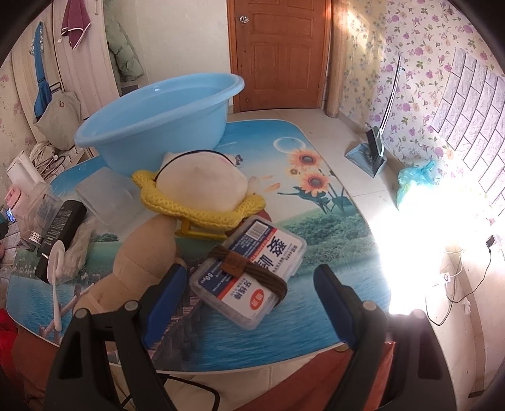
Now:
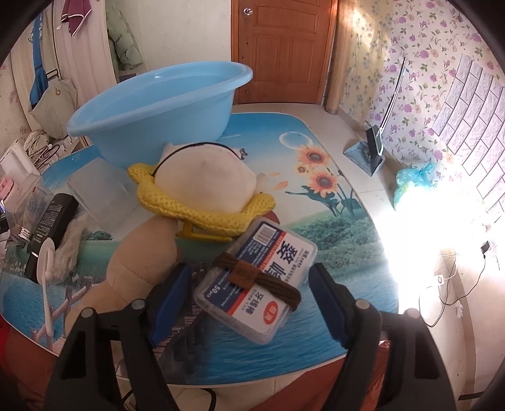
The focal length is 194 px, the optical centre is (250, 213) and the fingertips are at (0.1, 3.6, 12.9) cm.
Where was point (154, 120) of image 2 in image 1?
[154, 131]
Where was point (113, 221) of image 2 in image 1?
[118, 223]
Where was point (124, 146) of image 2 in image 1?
[128, 156]
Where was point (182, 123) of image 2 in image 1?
[180, 133]
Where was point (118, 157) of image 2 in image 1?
[122, 165]
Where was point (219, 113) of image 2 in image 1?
[214, 123]
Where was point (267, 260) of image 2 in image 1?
[257, 253]
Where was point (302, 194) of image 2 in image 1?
[294, 194]
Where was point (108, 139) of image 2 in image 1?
[112, 149]
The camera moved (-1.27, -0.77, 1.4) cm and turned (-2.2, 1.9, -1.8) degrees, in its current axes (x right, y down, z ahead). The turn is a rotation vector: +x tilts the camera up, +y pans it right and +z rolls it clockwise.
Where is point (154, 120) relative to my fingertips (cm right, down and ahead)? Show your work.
In image 1: (154, 131)
Lens distortion: too large to triangulate
Depth by eye ≈ 14.3 cm
Right of the camera ≈ -8.5 cm
Down from the camera ≈ -8.2 cm
From the fingertips = (right, down, depth) - fingertips = (-8.5, -8.2, 14.3) - (0.1, 3.6, 12.9) = (-8.6, -11.8, 1.4) cm
Would closing now pinch that exact spot? no
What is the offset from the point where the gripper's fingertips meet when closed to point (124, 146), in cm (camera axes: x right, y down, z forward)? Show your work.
In image 1: (128, 156)
Lens distortion: too large to triangulate
Depth by eye ≈ 15.7 cm
Right of the camera ≈ -12.7 cm
Down from the camera ≈ -6.7 cm
From the fingertips = (right, down, depth) - fingertips = (-12.7, -6.7, 15.7) - (0.1, 3.6, 12.9) = (-12.8, -10.3, 2.8) cm
Would closing now pinch that exact spot? no
